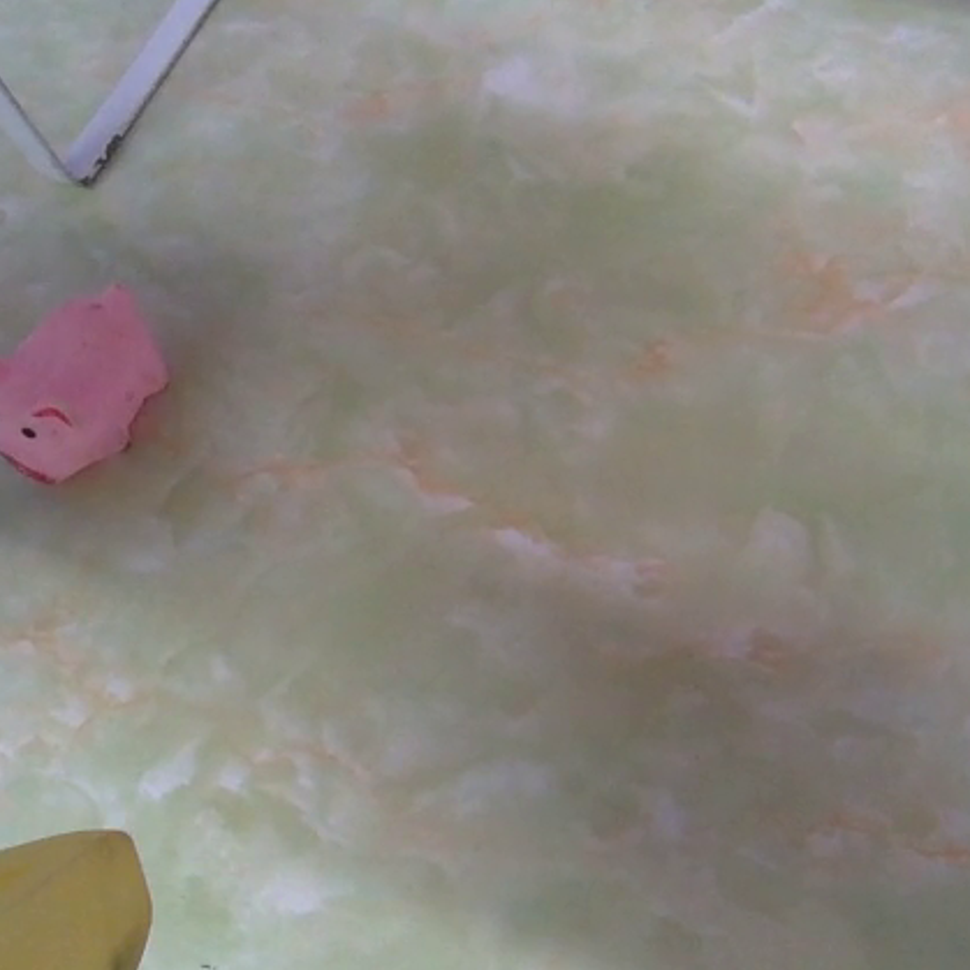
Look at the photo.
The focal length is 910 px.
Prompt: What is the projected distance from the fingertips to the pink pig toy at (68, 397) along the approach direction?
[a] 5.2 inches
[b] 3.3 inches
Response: [a]

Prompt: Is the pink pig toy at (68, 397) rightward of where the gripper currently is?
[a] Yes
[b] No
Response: [b]

